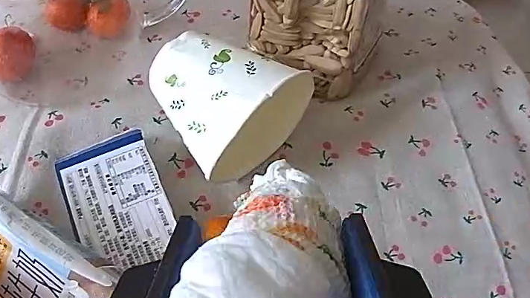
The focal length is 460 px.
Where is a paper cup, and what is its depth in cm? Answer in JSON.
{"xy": [233, 103], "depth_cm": 24.7}
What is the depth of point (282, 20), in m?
0.301
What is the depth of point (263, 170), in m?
0.279
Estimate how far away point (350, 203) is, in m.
0.270
